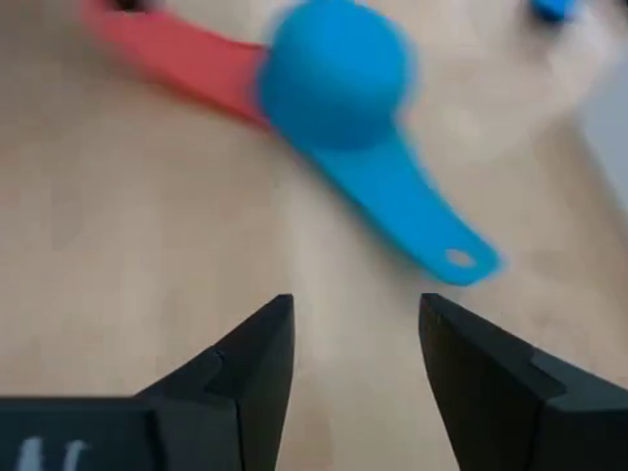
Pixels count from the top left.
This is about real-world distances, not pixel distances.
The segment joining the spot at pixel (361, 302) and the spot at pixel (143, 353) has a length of 0.076 m.
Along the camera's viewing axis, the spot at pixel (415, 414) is 0.142 m out.
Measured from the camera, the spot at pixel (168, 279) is 0.140 m away.
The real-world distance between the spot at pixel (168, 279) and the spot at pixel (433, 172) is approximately 0.126 m.
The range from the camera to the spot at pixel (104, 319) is 0.129 m.
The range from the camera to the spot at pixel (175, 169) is 0.160 m.
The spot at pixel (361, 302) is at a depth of 0.156 m.
